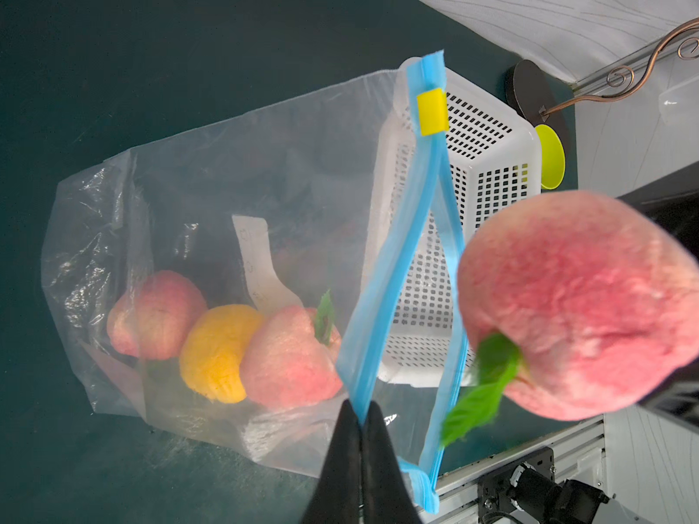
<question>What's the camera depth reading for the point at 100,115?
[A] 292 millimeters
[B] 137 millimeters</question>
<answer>A</answer>
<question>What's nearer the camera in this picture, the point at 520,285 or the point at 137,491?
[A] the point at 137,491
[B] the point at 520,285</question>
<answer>B</answer>
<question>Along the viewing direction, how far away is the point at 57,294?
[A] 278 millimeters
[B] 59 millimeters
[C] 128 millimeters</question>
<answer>A</answer>
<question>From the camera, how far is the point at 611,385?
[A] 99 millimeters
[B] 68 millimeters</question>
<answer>B</answer>
